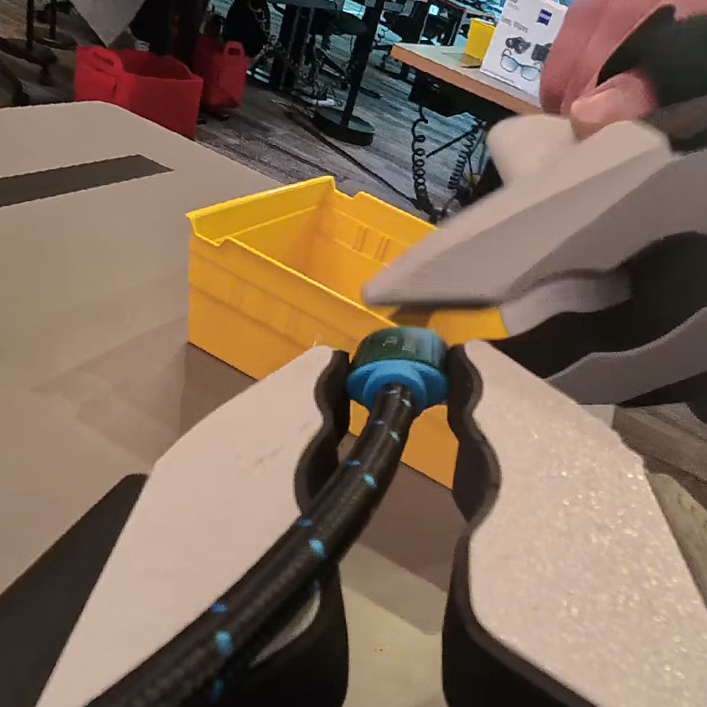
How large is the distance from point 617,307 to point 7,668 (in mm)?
148

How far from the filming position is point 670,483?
87 mm

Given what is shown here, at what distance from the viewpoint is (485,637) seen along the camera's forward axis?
0.221 ft

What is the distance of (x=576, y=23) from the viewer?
8.30 inches

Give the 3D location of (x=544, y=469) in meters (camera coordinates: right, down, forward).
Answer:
(0.027, 0.016, 0.091)

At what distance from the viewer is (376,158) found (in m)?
3.913

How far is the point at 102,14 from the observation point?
3.538 meters

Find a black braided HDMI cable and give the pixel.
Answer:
[281, 560]

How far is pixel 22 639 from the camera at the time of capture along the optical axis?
71mm

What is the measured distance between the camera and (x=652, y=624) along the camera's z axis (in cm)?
6.8

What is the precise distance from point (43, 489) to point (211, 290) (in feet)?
0.599

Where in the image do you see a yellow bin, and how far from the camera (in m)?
(281, 273), 0.458 m

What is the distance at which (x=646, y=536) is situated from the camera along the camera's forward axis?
78 mm

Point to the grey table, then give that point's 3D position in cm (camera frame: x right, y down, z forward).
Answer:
[45, 229], at (-26.3, -10.3, 61.8)

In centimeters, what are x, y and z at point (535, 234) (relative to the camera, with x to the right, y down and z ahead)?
(3.7, -2.3, 13.3)
